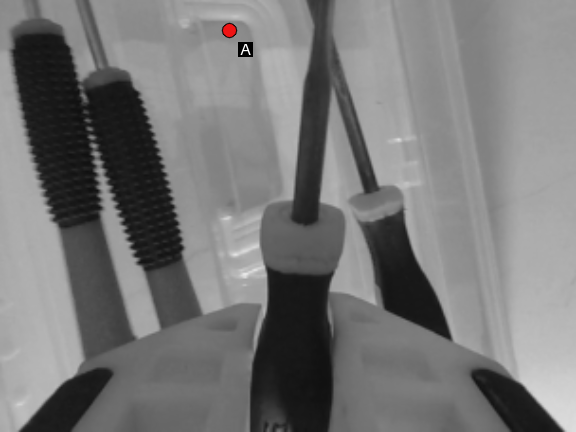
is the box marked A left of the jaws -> yes
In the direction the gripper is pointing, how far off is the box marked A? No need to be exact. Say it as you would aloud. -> fifteen centimetres
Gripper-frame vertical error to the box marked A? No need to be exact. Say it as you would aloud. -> three centimetres up
